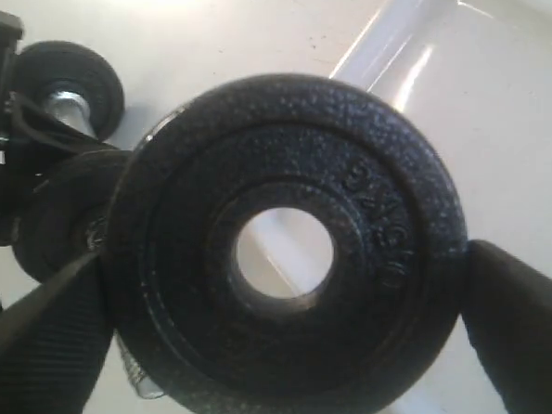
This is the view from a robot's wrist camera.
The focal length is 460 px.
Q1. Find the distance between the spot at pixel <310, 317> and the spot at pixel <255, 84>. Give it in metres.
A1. 0.052 m.

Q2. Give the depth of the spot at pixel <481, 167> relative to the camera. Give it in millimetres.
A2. 222 mm.

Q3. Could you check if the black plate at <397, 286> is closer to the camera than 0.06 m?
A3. No.

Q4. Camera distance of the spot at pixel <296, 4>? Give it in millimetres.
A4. 291 mm.

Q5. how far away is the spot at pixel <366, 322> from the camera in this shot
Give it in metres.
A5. 0.103 m.

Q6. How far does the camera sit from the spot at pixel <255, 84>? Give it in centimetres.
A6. 9.4 cm.

